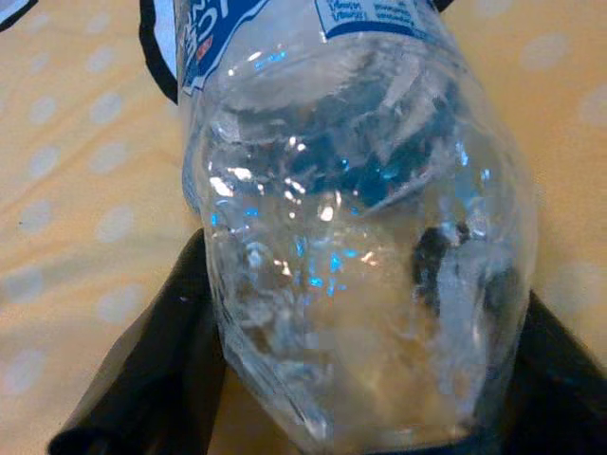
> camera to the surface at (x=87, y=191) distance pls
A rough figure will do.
0.12 m.
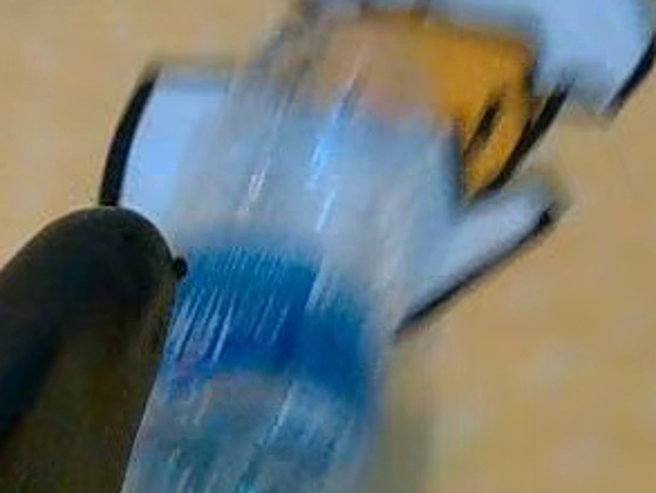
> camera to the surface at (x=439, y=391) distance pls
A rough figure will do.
0.23 m.
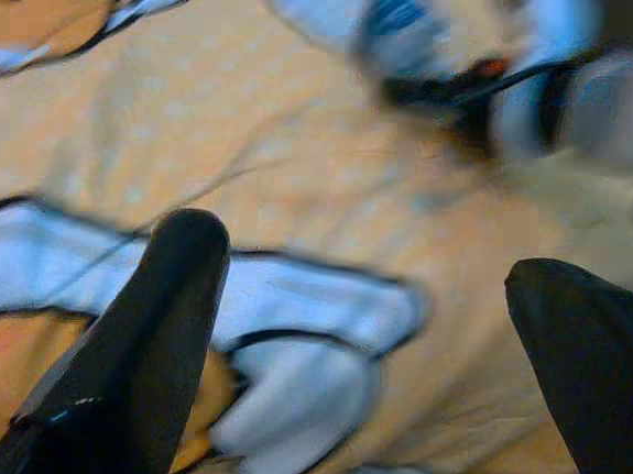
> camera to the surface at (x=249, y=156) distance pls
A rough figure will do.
0.26 m.
